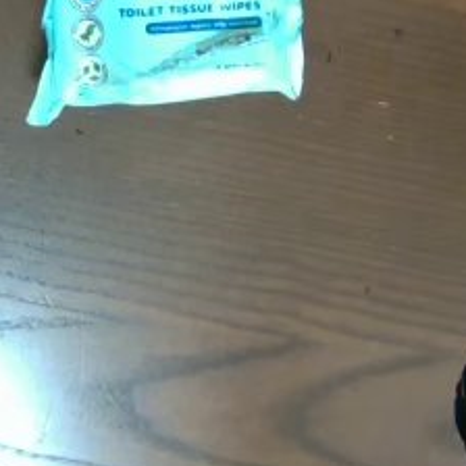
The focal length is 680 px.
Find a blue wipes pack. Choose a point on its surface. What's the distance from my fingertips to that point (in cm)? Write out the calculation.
Where the fingertips would meet: pixel (126, 377), depth ≈ 9.5 cm
Blue wipes pack: pixel (167, 11), depth ≈ 27.3 cm
Ahead = object depth − fingertip depth = 27.3 − 9.5 = 17.8 cm
Right of the fingertips ≈ 1.5 cm
Down from the fingertips ≈ -8.5 cm
Total distance = √(ahead² + right² + down²) = √(17.8² + 1.5² + (-8.5)²) = 19.8 cm
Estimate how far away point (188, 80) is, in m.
0.282
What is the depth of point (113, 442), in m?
0.338
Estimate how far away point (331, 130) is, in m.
0.333
